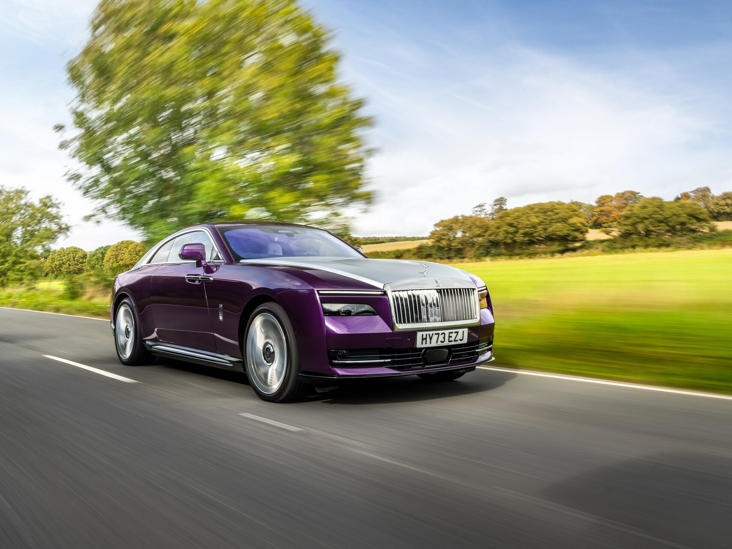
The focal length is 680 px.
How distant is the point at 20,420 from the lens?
197 inches

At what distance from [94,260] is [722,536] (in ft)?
99.4

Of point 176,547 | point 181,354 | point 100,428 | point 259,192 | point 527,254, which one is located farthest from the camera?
point 527,254

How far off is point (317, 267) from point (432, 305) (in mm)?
975

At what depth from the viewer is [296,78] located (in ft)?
55.5

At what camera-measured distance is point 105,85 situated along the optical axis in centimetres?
1874

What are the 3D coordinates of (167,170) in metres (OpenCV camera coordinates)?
(-5.15, -2.69, 17.57)

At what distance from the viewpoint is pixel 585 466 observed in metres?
3.65

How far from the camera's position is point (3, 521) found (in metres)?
2.95

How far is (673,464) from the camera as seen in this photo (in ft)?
12.1

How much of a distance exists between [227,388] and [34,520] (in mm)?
3289

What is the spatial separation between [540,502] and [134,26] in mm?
18550

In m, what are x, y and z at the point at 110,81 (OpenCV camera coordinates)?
(-7.02, -5.29, 18.64)

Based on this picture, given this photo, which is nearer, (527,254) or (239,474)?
(239,474)

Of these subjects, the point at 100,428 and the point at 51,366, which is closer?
the point at 100,428

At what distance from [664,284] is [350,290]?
70.3ft

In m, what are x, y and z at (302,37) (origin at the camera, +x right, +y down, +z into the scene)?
(-1.63, -6.03, 17.38)

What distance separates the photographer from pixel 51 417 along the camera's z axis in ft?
16.7

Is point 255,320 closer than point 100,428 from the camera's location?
No

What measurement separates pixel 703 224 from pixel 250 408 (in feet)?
193

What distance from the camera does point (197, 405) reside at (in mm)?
5434

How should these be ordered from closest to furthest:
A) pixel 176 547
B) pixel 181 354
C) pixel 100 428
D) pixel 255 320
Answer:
pixel 176 547 < pixel 100 428 < pixel 255 320 < pixel 181 354

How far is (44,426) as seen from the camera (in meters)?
4.82
